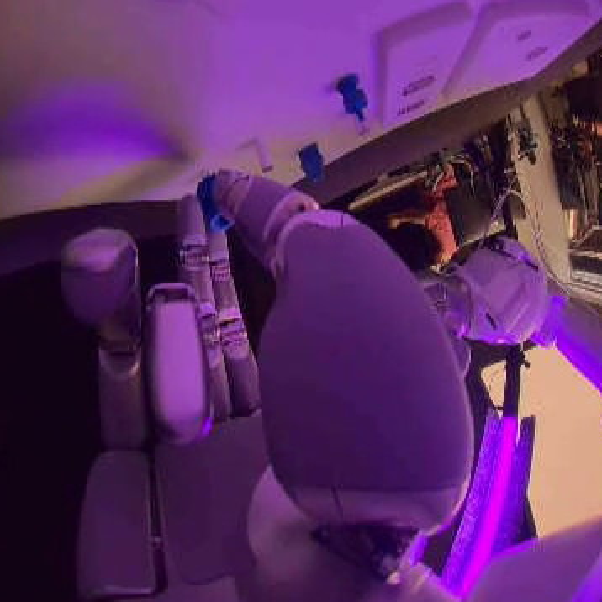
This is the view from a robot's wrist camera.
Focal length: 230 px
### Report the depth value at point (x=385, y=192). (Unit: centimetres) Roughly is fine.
About 142 cm.

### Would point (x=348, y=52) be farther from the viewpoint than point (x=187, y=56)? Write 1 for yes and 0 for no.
1

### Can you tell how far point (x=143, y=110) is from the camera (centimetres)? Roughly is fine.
About 6 cm.

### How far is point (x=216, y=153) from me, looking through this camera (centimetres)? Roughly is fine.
About 13 cm.

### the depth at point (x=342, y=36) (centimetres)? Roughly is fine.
About 7 cm.

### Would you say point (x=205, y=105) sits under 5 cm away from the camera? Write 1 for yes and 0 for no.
0

